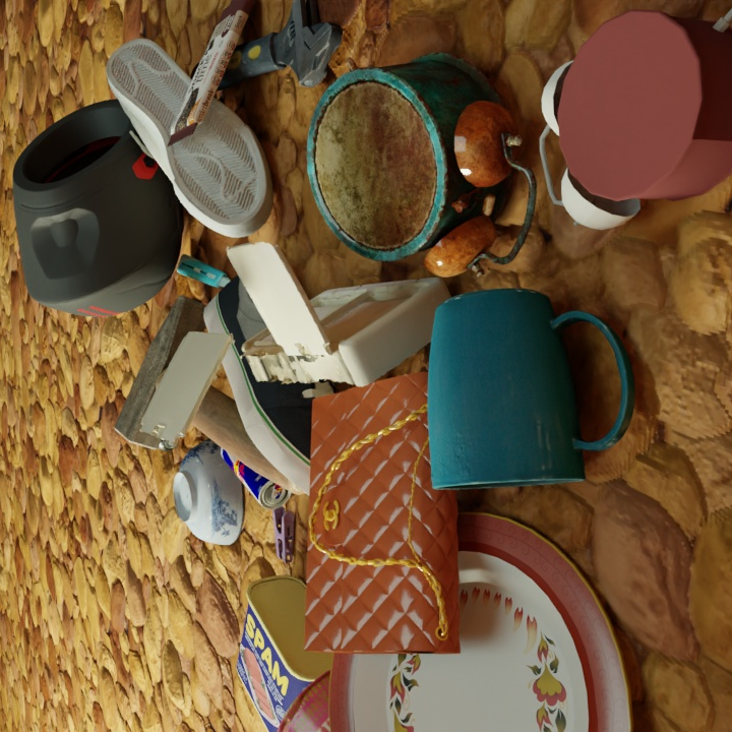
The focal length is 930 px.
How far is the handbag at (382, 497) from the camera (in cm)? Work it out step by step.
Edge pixels: (383, 379), (383, 653)
Physical size ~ 17.8 cm
Apparent size = 653 - 379 = 274 px
Distance = focal length * physical size / apparent size = 930 * 17.8 / 274 = 60.4 cm
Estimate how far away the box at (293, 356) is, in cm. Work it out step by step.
Edge pixels: (156, 385), (448, 293)
Physical size ~ 19.8 cm
Apparent size = sqrt((448 - 156)**2 + (385 - 293)**2) = 306 px
Distance = focal length * physical size / apparent size = 930 * 19.8 / 306 = 60.2 cm
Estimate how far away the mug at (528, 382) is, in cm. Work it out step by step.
Edge pixels: (428, 389), (634, 389)
Physical size ~ 11.2 cm
Apparent size = 634 - 428 = 206 px
Distance = focal length * physical size / apparent size = 930 * 11.2 / 206 = 50.6 cm
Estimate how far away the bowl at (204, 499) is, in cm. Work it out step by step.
Edge pixels: (208, 440), (208, 543)
Physical size ~ 10.6 cm
Apparent size = 543 - 440 = 103 px
Distance = focal length * physical size / apparent size = 930 * 10.6 / 103 = 95.7 cm
